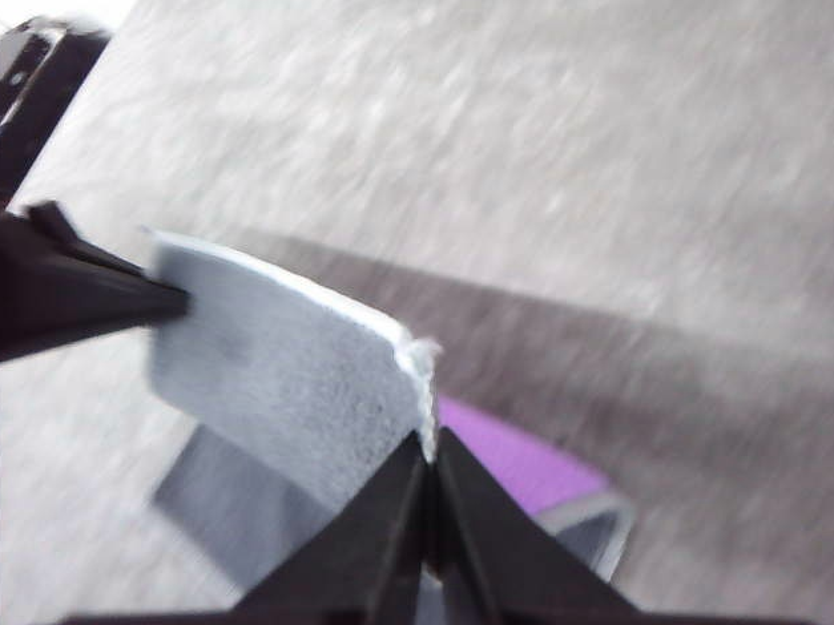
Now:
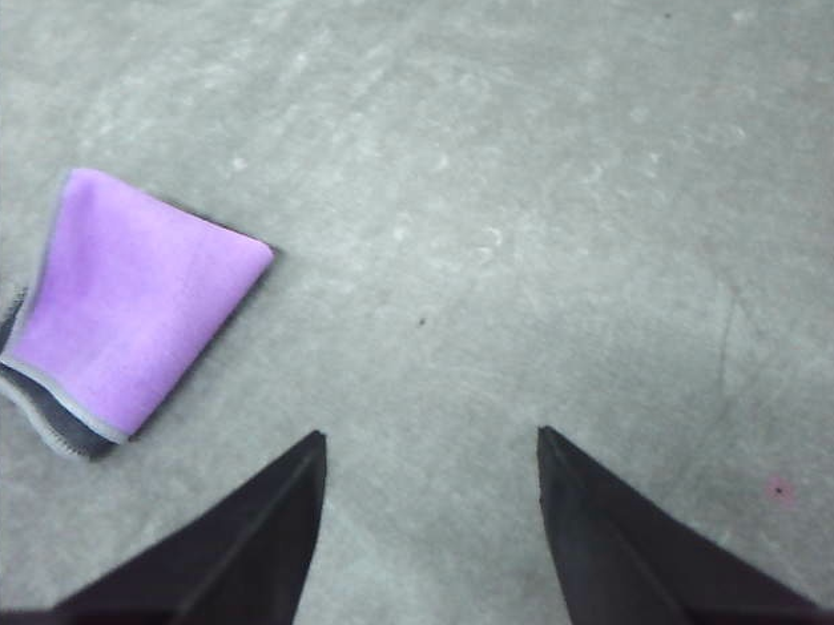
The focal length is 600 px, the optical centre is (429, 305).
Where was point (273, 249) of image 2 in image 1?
hidden
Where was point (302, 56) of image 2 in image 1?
[378, 106]
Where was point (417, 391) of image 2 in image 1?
hidden
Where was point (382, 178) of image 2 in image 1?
[481, 243]
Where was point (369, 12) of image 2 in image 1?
[441, 29]
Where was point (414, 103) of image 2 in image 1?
[507, 129]
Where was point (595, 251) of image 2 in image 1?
[812, 305]
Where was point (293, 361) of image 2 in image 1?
hidden
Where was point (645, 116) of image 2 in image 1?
out of view
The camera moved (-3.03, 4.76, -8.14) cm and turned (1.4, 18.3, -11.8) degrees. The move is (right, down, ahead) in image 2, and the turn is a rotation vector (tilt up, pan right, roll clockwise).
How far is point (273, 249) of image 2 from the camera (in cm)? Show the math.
Same point in image 1: hidden, so can't triangulate
Estimated depth ≈ 33.4 cm
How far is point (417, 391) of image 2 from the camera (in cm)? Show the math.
Same point in image 1: hidden, so can't triangulate
Estimated depth ≈ 27.1 cm
